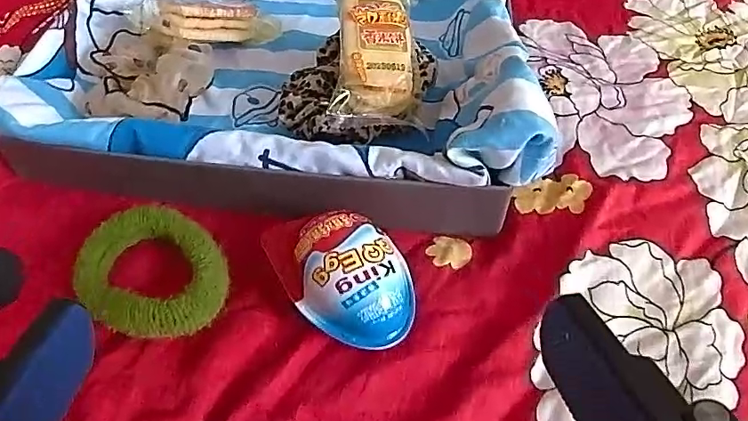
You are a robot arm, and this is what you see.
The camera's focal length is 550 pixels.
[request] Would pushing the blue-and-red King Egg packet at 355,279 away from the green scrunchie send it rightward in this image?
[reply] yes
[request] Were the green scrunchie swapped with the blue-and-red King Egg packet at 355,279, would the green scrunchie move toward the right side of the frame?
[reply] yes
